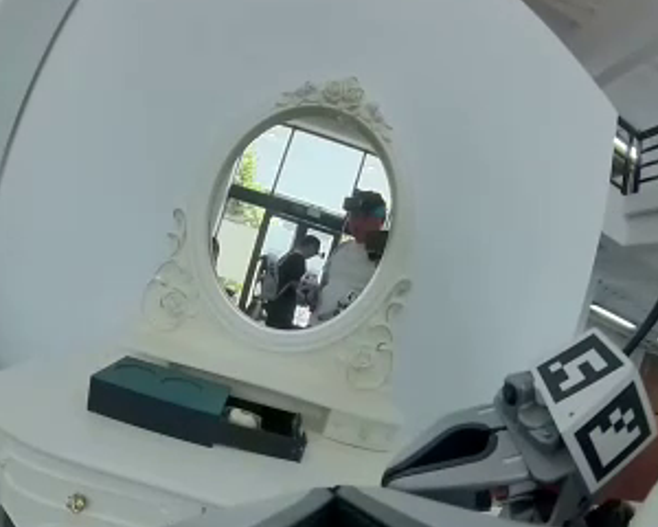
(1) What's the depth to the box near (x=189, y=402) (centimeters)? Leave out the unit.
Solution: 55.9
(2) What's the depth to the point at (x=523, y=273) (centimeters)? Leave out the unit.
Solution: 99.6
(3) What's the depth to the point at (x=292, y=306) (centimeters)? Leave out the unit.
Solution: 91.4
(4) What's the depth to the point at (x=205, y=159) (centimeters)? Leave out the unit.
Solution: 89.0
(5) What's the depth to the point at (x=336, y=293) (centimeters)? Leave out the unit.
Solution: 93.2
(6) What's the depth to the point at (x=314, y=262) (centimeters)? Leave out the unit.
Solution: 94.0
